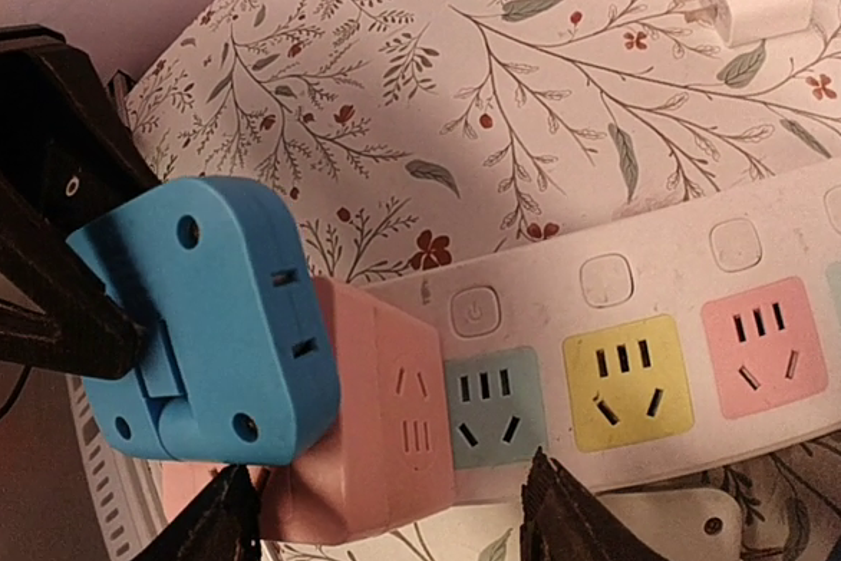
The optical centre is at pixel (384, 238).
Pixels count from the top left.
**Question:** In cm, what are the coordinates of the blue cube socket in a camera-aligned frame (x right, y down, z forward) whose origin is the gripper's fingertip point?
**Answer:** [-2.7, -2.7, -1.4]

